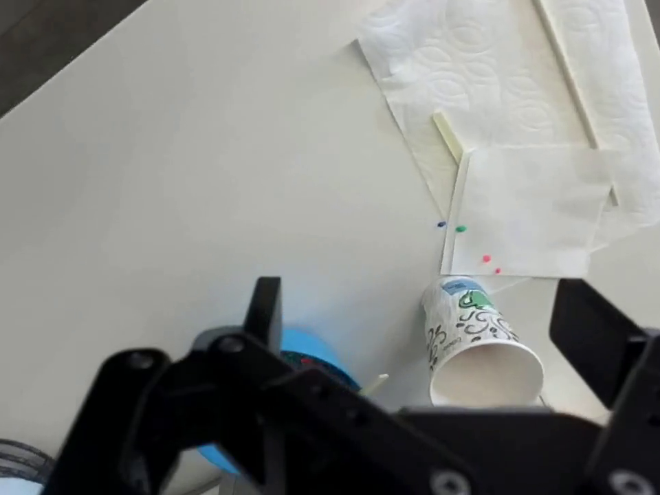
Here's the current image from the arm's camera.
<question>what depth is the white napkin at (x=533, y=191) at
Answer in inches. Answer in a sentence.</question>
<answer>The range from the camera to the white napkin at (x=533, y=191) is 16.8 inches.</answer>
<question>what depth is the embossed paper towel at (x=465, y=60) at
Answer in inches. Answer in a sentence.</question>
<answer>The range from the camera to the embossed paper towel at (x=465, y=60) is 14.9 inches.</answer>
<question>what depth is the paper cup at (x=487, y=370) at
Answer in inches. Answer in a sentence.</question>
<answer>The range from the camera to the paper cup at (x=487, y=370) is 16.4 inches.</answer>
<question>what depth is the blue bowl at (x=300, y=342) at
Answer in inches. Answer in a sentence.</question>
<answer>The range from the camera to the blue bowl at (x=300, y=342) is 18.2 inches.</answer>
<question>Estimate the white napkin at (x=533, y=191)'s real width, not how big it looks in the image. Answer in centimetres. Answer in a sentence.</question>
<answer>From the image, the width of the white napkin at (x=533, y=191) is estimated at 12.8 centimetres.</answer>
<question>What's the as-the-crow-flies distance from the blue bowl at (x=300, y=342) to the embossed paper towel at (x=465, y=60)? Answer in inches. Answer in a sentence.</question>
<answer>The distance separating the blue bowl at (x=300, y=342) and the embossed paper towel at (x=465, y=60) is roughly 10.8 inches.</answer>
